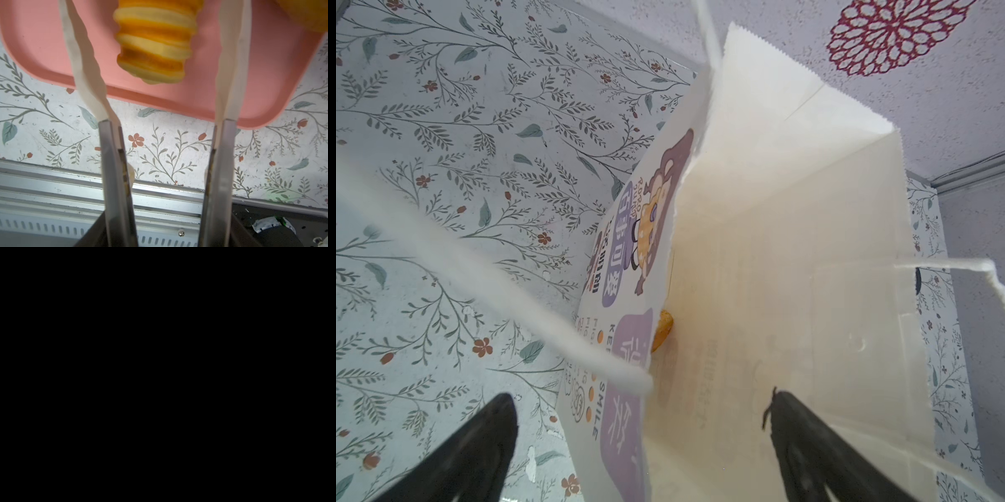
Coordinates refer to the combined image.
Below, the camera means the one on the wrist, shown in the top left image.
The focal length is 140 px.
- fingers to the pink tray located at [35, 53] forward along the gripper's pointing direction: 0.081 m
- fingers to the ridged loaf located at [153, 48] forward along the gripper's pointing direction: 0.038 m
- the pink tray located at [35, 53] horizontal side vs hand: left
